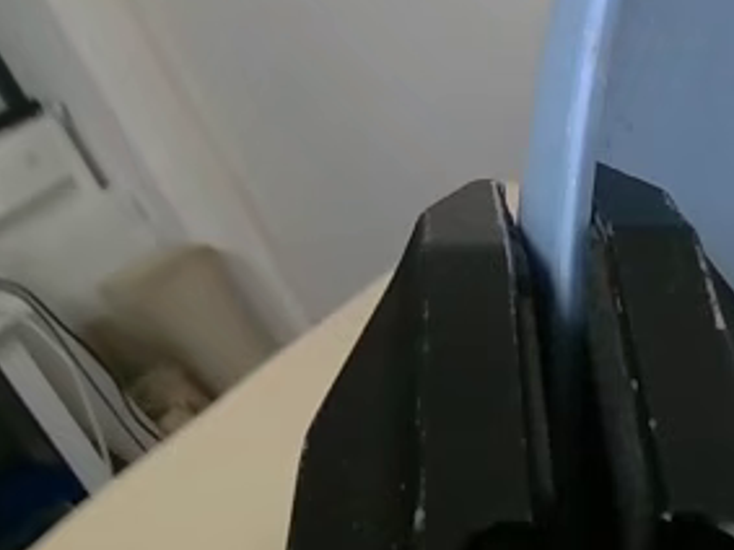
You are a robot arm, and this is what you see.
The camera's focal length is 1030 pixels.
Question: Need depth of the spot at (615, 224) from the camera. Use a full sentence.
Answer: Seen from the camera, the spot at (615, 224) lies at a depth of 3.0 inches.

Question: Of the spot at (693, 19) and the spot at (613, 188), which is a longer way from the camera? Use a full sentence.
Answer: Given the spot at (693, 19) and the spot at (613, 188), the farther one from the lens is the spot at (693, 19).

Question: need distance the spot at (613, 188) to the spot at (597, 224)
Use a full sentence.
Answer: A straight line from the spot at (613, 188) to the spot at (597, 224) would be 0.2 inches long.

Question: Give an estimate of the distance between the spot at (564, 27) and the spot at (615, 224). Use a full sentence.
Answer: A straight line from the spot at (564, 27) to the spot at (615, 224) would be 0.7 inches long.

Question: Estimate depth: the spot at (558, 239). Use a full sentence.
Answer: The spot at (558, 239) appears at a camera distance of 3.0 inches.

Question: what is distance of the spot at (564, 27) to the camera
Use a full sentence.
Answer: The spot at (564, 27) appears at a camera distance of 3.2 inches.

